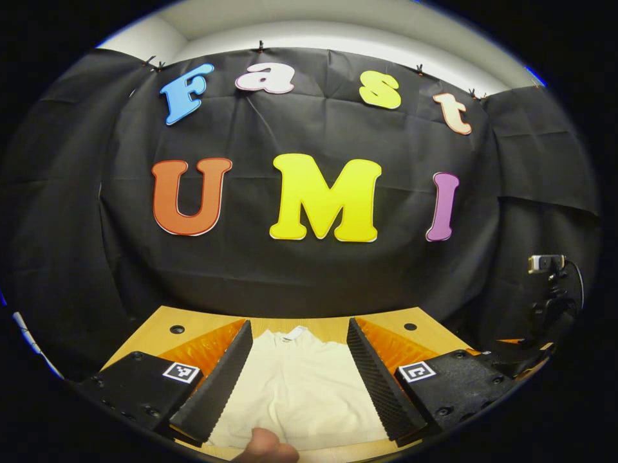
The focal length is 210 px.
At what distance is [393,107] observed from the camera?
2.052 ft

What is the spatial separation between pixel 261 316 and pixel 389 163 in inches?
29.83

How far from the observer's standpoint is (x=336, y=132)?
1.999ft

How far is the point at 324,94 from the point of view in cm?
59.7

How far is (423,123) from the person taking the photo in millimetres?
636

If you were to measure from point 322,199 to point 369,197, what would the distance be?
15.9 cm

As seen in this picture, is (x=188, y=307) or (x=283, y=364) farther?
(x=188, y=307)

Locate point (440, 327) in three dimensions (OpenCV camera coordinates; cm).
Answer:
(49.6, 40.6, 57.9)

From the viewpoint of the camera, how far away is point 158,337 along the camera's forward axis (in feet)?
1.404

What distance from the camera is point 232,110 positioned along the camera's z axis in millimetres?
572

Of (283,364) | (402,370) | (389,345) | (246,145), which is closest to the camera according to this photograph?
(402,370)

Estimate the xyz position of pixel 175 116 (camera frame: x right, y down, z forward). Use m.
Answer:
(-0.501, -0.500, 0.540)

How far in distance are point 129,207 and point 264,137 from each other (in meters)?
0.578

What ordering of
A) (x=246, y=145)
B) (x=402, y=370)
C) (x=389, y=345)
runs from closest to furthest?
(x=402, y=370), (x=389, y=345), (x=246, y=145)

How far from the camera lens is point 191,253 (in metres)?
0.610

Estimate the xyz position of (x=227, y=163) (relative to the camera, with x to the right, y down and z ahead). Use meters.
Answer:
(-0.261, -0.250, 0.594)

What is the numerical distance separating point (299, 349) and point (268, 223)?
44.1 centimetres

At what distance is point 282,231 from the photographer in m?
0.627

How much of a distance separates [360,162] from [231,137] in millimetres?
440

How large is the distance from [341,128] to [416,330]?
33.00 inches

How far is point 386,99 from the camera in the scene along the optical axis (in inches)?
24.37

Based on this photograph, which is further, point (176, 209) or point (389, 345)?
point (176, 209)

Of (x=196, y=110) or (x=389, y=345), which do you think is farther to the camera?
(x=196, y=110)
